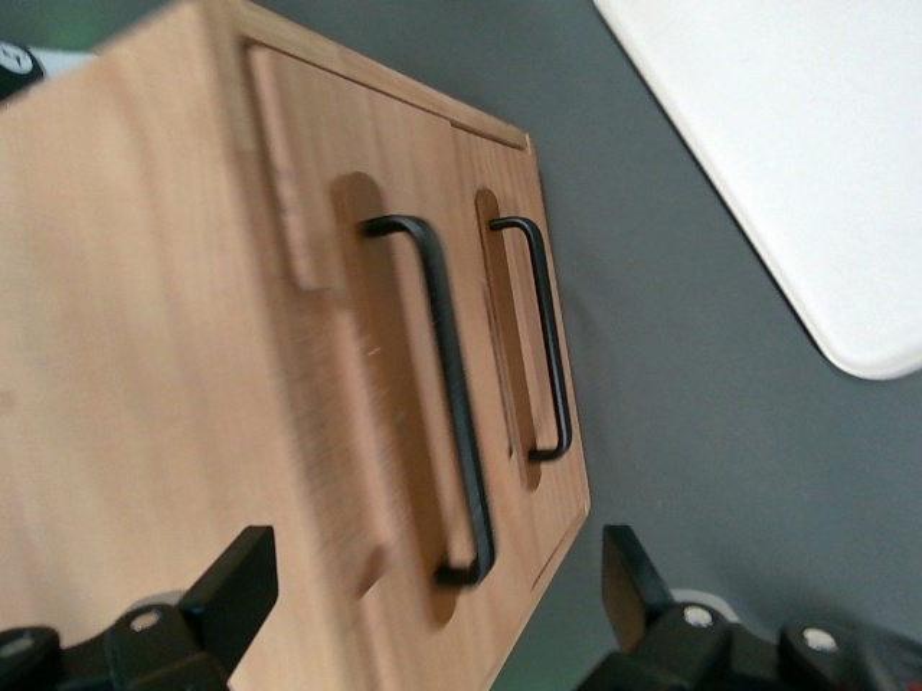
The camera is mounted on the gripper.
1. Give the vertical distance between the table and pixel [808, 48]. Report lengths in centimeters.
0.0
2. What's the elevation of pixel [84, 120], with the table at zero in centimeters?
33.6
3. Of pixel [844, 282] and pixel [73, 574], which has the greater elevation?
pixel [73, 574]
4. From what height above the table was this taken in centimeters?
47.2
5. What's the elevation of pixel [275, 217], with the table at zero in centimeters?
32.5
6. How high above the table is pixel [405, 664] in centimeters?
31.5
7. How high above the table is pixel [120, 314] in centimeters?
33.9
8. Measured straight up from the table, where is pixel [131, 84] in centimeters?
33.6
